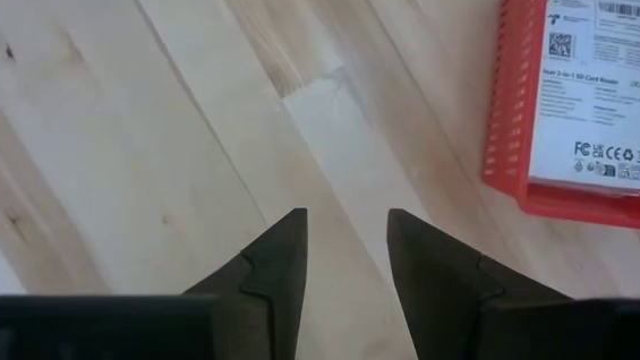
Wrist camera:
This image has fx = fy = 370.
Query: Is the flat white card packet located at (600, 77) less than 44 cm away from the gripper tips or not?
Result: yes
